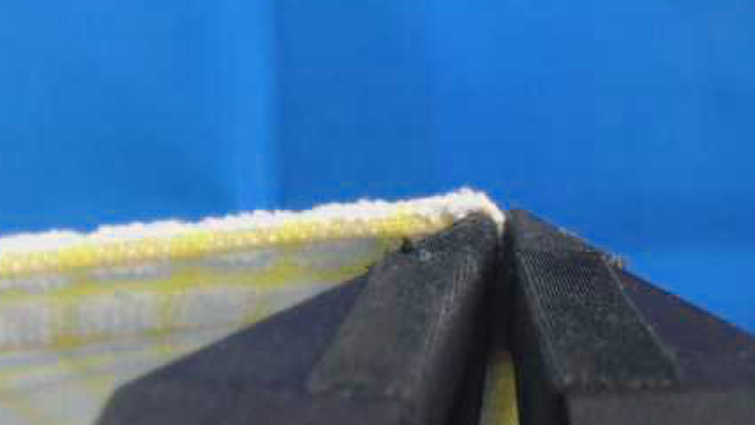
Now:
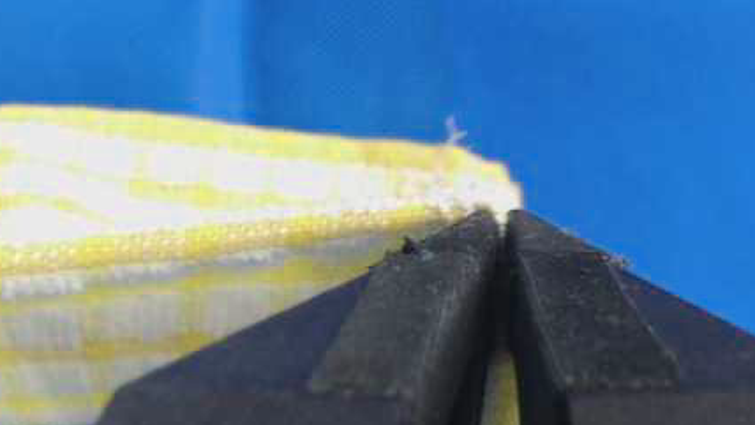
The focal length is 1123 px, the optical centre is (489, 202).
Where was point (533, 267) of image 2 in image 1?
on the gripper
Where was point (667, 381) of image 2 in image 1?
on the gripper
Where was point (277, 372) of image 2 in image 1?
on the gripper
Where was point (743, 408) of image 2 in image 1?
on the gripper
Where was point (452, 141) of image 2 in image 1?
out of view
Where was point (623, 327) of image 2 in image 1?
on the gripper
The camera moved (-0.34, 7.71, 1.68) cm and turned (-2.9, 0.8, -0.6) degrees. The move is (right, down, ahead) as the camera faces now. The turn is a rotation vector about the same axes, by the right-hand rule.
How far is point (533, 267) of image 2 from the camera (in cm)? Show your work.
Match in image 1: it moves with the camera, so can't triangulate
Depth by eye ≈ 12.3 cm
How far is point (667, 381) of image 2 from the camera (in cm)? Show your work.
Match in image 1: it moves with the camera, so can't triangulate
Depth by eye ≈ 8.2 cm
